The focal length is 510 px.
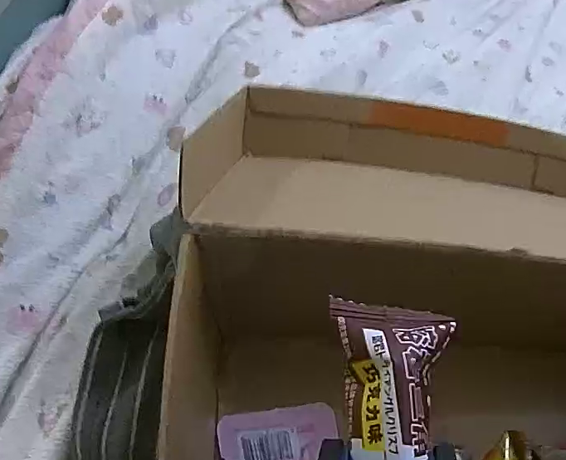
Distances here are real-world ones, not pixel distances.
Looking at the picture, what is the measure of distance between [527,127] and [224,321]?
25.4cm

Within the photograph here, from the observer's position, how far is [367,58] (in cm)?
55.7

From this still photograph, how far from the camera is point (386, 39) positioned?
58.9cm

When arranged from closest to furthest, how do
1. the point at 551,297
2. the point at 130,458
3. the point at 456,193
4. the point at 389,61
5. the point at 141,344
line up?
the point at 551,297
the point at 130,458
the point at 141,344
the point at 456,193
the point at 389,61

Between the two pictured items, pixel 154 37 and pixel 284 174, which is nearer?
pixel 284 174

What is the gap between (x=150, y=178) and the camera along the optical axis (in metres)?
0.410

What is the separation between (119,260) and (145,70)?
0.612 feet

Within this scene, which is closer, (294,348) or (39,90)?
(294,348)

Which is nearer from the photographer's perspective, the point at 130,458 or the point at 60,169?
the point at 130,458

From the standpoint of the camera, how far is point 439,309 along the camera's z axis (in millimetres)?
225

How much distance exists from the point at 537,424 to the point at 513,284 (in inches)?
4.07

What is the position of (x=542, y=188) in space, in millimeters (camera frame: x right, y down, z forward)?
(191, -37, 349)

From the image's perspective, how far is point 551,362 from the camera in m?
0.261

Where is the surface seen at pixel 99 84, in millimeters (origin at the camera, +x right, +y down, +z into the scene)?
(-157, -126, 402)

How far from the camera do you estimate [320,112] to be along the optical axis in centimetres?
34.2

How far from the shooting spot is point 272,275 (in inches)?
8.13

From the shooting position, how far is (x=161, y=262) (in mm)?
277

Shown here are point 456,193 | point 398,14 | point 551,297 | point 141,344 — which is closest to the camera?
point 551,297

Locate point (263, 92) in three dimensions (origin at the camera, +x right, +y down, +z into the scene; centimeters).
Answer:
(-1.6, -9.4, 34.2)

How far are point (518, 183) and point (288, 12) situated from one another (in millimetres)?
447

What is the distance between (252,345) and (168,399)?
11.5cm

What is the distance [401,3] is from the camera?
69.3cm

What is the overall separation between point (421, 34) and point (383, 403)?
609 mm
